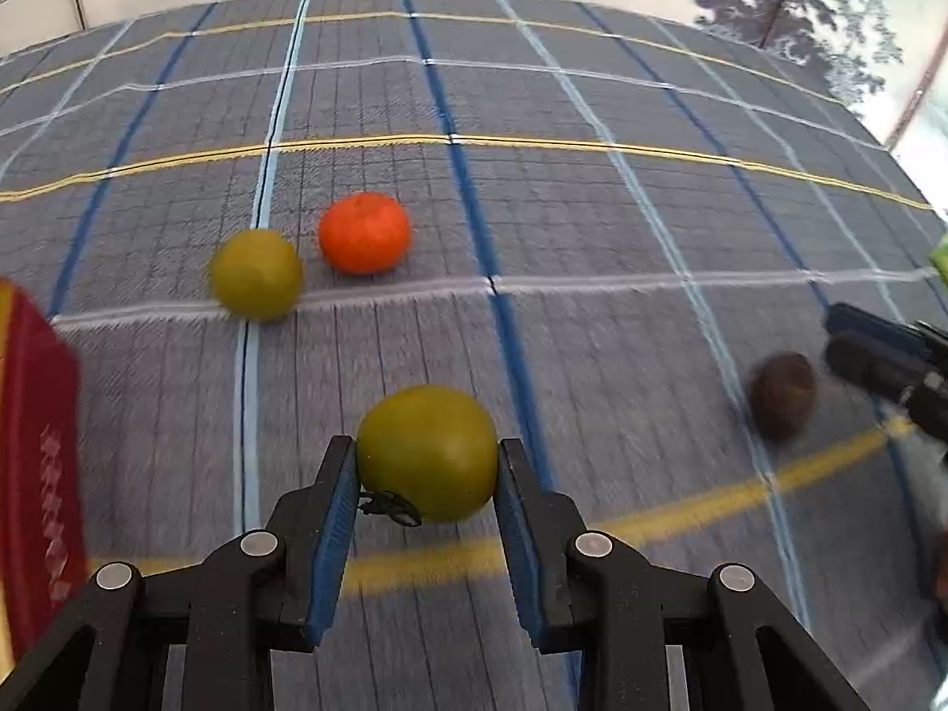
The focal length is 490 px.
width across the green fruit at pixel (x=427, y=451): 1.3in
